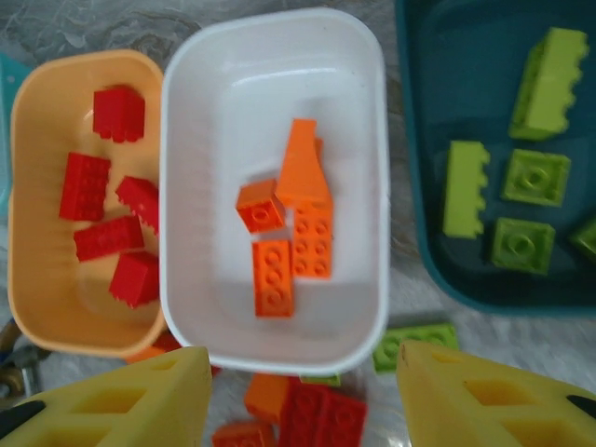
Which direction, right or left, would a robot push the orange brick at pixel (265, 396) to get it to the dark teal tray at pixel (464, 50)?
Right

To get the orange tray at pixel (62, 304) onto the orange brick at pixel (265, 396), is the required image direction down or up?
Down

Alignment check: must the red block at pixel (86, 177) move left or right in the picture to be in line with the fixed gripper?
Right

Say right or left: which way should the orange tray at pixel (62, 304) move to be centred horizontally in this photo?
Right

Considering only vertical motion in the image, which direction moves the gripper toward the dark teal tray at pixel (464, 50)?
Up

